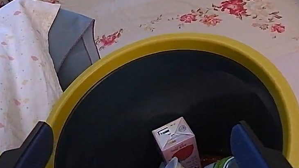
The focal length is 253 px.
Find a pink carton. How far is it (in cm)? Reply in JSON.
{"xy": [176, 147], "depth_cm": 30.7}
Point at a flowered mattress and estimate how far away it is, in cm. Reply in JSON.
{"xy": [205, 3], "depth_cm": 113.0}
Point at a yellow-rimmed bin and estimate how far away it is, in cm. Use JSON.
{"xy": [288, 94], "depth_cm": 17.2}
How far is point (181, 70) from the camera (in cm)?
27.8
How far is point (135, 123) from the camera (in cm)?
31.9
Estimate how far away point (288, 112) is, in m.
0.161
